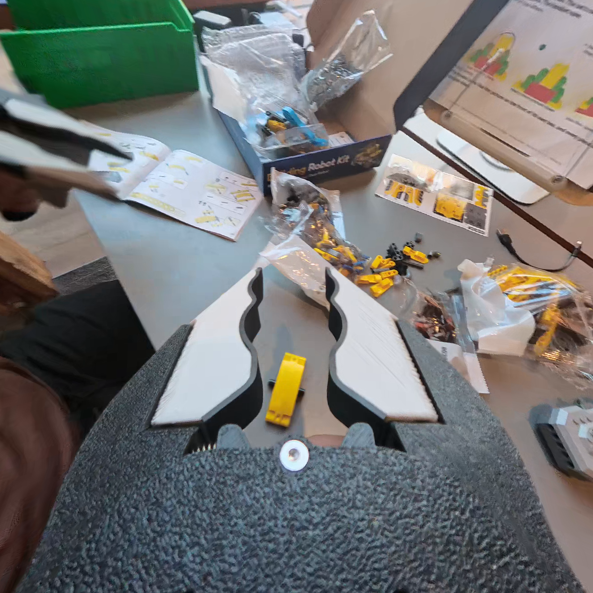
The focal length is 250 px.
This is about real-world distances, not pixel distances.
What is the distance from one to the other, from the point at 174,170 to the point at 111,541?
1.484 feet

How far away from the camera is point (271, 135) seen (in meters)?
0.42

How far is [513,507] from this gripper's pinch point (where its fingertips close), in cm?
12.6

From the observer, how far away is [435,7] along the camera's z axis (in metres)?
0.36

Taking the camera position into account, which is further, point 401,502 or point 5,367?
point 5,367

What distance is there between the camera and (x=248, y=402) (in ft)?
0.23

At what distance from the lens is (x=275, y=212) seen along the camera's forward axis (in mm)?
376

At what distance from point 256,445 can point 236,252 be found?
234 millimetres

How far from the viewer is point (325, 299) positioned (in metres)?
0.29

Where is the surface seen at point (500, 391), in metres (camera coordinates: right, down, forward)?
(0.235, 0.110, 0.287)

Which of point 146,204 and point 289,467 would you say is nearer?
point 289,467

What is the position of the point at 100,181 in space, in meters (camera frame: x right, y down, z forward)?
(-0.192, -0.112, 0.244)

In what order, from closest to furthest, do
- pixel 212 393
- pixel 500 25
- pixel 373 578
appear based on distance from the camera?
1. pixel 373 578
2. pixel 212 393
3. pixel 500 25

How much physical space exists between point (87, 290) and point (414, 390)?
1.729ft

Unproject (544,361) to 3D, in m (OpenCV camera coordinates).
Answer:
(0.272, 0.071, 0.272)

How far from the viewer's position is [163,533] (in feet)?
0.14

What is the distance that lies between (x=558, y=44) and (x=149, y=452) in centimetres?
60.6

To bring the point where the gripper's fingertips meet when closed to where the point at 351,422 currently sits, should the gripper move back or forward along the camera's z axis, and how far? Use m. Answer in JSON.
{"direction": "back", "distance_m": 0.081}

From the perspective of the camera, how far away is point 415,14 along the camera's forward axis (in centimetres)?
38.5

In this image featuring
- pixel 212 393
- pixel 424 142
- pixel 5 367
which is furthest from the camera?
pixel 424 142

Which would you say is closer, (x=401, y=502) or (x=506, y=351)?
(x=401, y=502)

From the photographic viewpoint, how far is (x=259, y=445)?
0.24 metres

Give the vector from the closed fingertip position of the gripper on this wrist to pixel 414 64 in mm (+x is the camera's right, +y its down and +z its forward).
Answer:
(184, -346, 233)

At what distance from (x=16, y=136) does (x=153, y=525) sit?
1.239 ft

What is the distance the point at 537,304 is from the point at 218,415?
1.218ft

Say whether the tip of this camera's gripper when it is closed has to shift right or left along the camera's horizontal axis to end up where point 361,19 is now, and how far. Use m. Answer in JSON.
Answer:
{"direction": "right", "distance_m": 0.104}

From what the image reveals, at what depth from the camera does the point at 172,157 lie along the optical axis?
0.40m
